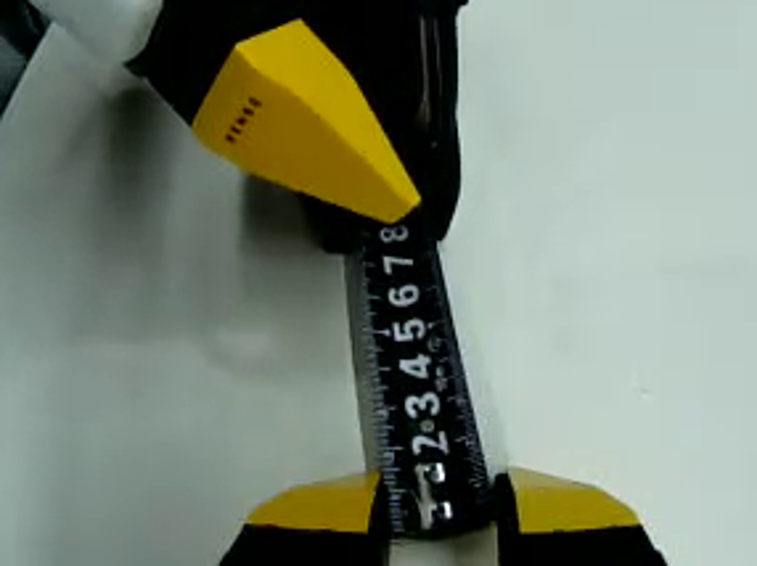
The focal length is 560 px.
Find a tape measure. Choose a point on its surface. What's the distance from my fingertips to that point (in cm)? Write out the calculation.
Where the fingertips would meet: at (443, 468), depth ≈ 12.5 cm
Tape measure: at (414, 387), depth ≈ 12.3 cm
Forward = object depth - fingertip depth = 12.3 - 12.5 = -0.2 cm
Right of the fingertips ≈ -0.7 cm
Down from the fingertips ≈ -2.2 cm
Straight-line distance = √(forward² + right² + down²) = √((-0.2)² + (-0.7)² + (-2.2)²) = 2.3 cm
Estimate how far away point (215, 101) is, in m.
0.11
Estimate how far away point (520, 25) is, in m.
0.22
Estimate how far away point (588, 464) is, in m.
0.12
